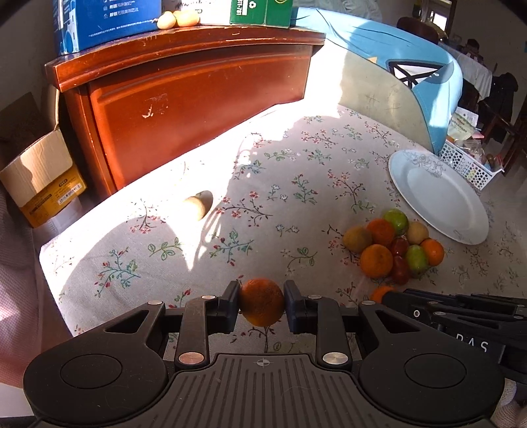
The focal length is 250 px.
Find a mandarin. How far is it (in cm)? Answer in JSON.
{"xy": [262, 306], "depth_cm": 12.9}
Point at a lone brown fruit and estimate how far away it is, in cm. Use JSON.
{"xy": [198, 205], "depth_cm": 23.5}
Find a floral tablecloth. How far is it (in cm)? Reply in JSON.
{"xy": [138, 263], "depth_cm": 20.4}
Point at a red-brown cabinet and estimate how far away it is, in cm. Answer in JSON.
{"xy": [184, 99], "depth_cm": 27.7}
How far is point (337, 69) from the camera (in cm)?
43.2
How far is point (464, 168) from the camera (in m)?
0.965
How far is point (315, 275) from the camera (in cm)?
21.8
